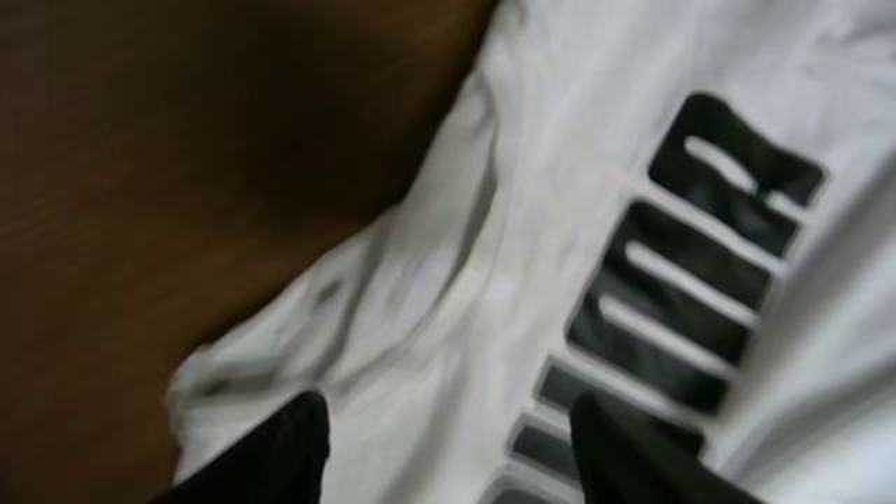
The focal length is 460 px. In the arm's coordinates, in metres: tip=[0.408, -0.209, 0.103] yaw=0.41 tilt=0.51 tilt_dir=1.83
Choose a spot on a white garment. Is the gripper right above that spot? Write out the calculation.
White garment: at (415, 326)
Where the gripper would land: (429, 339)
Gap right in the picture ≈ -0.006 m
Gap up in the picture ≈ 0.006 m
Picture right, in the arm's axes = (cos(yaw), sin(yaw)) = (cos(0.41), sin(0.41)) = (0.917, 0.399)
Picture up, in the arm's axes = (-sin(yaw), cos(yaw)) = (-0.399, 0.917)
Move = gap right * picture right + gap up * picture up = -0.006 * (0.917, 0.399) + 0.006 * (-0.399, 0.917) = (-0.008, 0.003) m
New position = tip + move = (0.408, -0.209) + (-0.008, 0.003) = (0.400, -0.206) m
Distance to move = sqrt((-0.008)^2 + 0.003^2) = 0.009 m
Lined up (within 0.02 m)? 0.009 < 0.02, so yes
